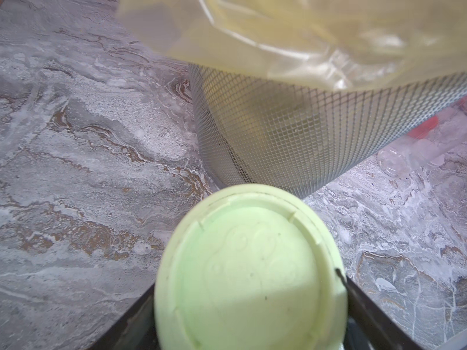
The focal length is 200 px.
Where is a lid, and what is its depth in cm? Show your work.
Location: (247, 273)
Opposite edges: (159, 267), (343, 267)
Apparent size = 343 - 159 = 184 px
Actual size ≈ 7.3 cm
Distance = focal length * actual size / apparent size = 200 * 7.3 / 184 = 7.9 cm
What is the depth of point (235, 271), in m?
0.077
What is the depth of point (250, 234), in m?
0.084
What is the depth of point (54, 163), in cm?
21.9
